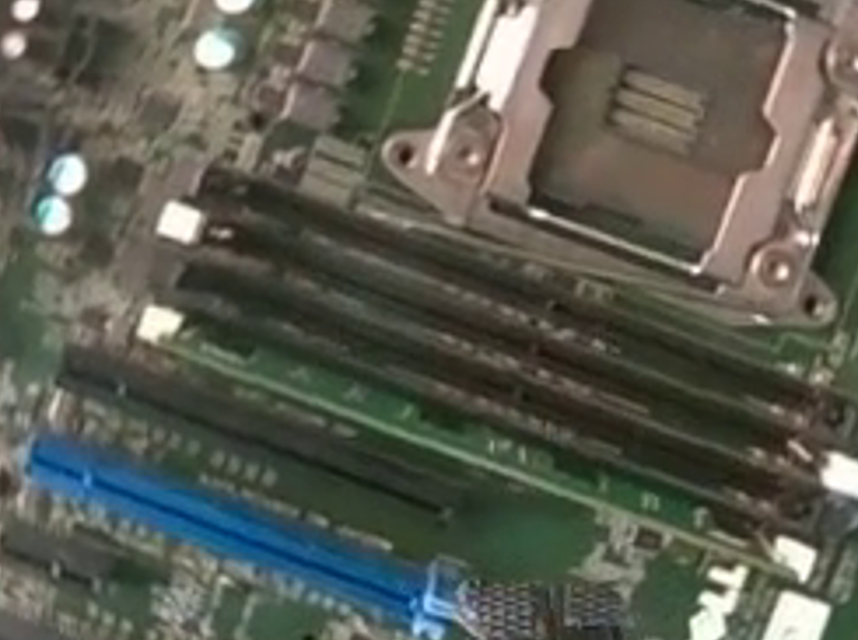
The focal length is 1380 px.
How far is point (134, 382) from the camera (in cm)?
29.5
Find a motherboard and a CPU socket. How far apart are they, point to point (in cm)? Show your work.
Motherboard: at (586, 106), depth ≈ 29.7 cm
CPU socket: at (656, 120), depth ≈ 29.8 cm
Offset in the image plane ≈ 1.5 cm
Depth offset = 29.8 - 29.7 = 0.1 cm
Straight-line distance = sqrt(offset in the image plane^2 + depth offset^2) = sqrt(1.5^2 + 0.1^2) = 1.5 cm
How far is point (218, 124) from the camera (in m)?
0.30
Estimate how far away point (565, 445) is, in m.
0.30
